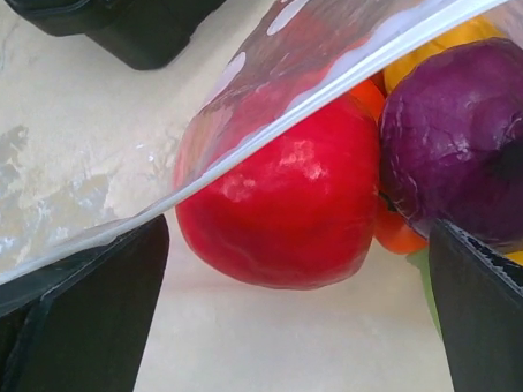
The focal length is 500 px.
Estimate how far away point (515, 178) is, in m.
0.147
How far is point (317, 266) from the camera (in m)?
0.158
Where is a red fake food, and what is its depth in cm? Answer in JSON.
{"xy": [279, 221], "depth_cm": 15.1}
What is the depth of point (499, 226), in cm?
15.4
